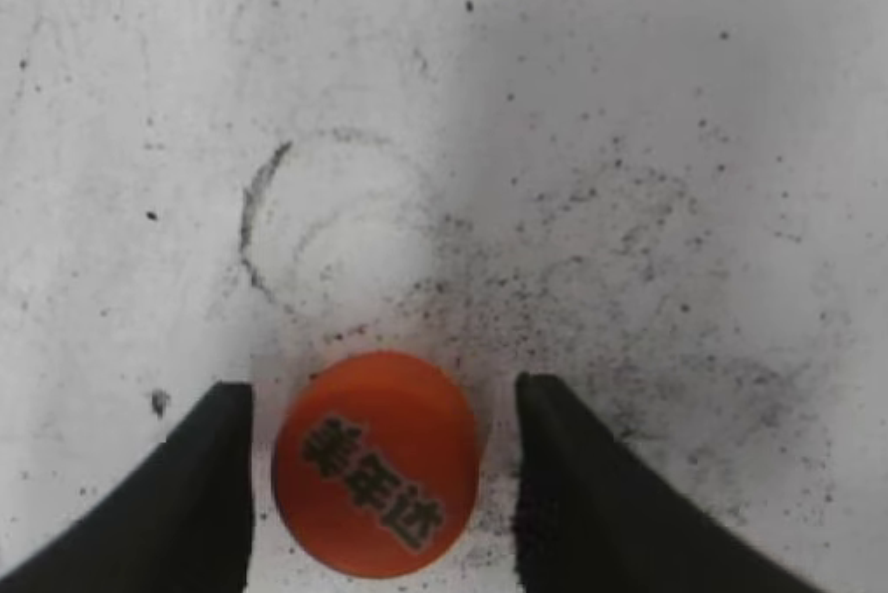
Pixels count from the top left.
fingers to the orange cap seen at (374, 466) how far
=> 0.6 centimetres
